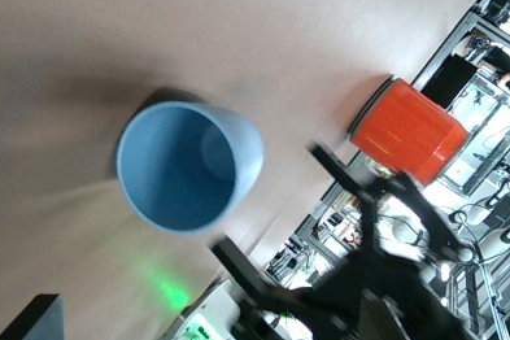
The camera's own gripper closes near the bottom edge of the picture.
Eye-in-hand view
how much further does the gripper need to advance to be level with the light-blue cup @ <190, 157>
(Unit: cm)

about 21.7 cm

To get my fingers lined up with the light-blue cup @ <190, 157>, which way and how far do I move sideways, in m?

0.031 m to the left

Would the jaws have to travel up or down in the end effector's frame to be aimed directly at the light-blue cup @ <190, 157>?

up

